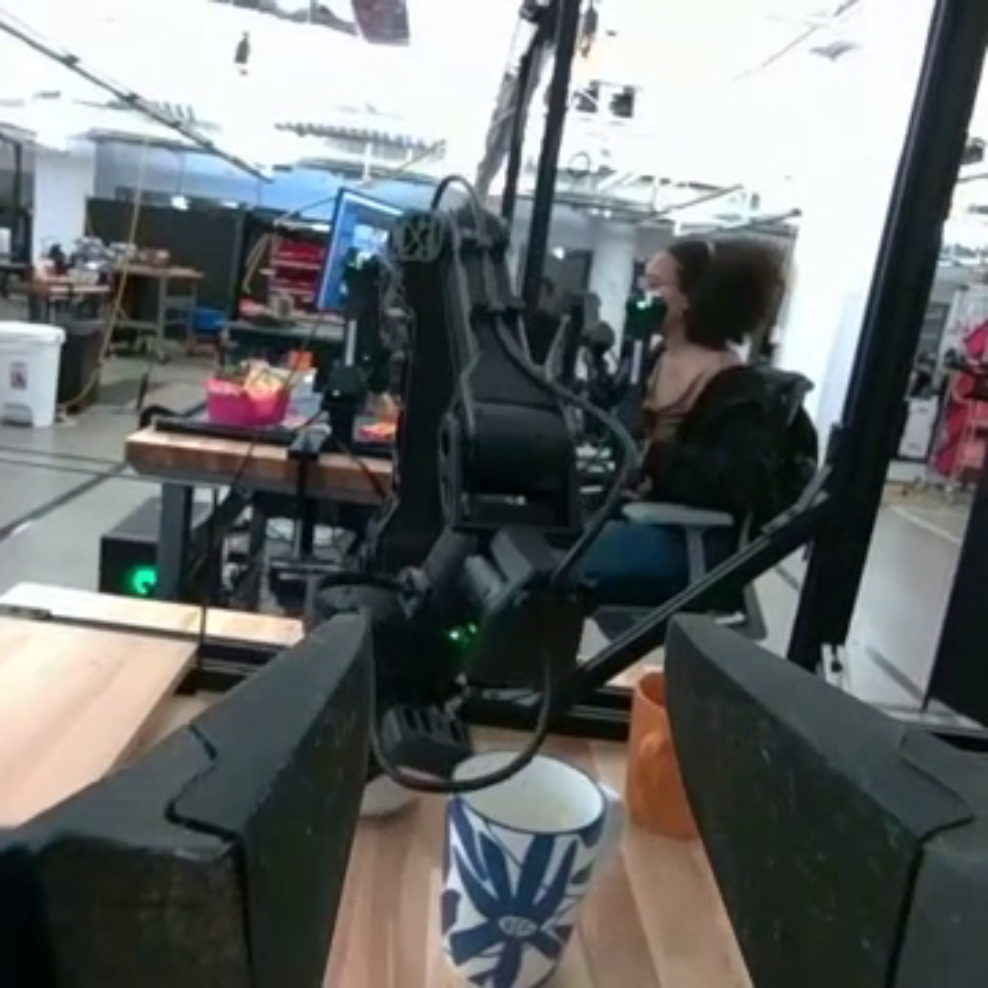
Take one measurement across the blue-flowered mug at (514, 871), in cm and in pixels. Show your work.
Actual size ≈ 7.4 cm
Opposite edges: (447, 836), (578, 905)
Apparent size = sqrt((578 - 447)^2 + (905 - 836)^2) = 148 px
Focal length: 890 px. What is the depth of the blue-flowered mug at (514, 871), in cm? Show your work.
Distance = focal length * actual size / apparent size = 890 * 7.4 / 148 = 44.5 cm
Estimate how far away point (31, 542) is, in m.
3.617
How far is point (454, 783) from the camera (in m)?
0.478
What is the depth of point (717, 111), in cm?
459.0
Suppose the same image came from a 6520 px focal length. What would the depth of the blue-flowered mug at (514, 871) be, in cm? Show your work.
Distance = focal length * actual size / apparent size = 6520 * 7.4 / 148 = 326.0 cm
